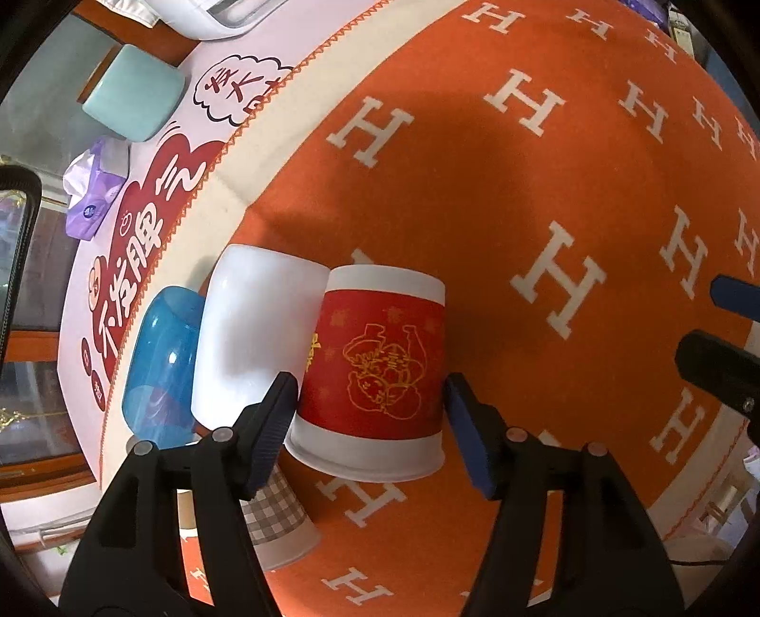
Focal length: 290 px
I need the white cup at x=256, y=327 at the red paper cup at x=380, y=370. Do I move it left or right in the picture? Right
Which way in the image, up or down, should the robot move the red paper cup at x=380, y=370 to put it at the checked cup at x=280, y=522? Down
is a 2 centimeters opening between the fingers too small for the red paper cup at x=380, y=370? Yes
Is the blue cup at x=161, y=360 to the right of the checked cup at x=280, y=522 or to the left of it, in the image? Left
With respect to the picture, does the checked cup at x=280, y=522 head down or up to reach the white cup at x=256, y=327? Up
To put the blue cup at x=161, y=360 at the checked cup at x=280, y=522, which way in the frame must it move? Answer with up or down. Down
